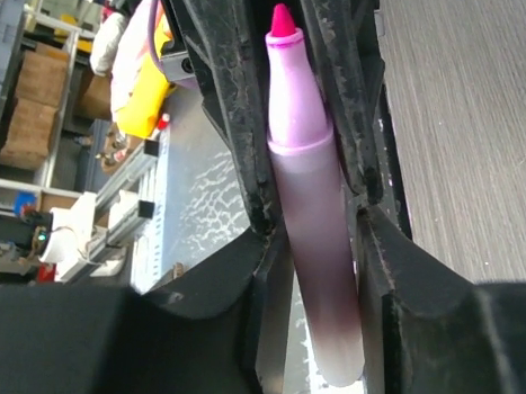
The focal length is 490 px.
width (the pink pen) ... 1.4cm
the pink pen camera distance ... 10.0cm
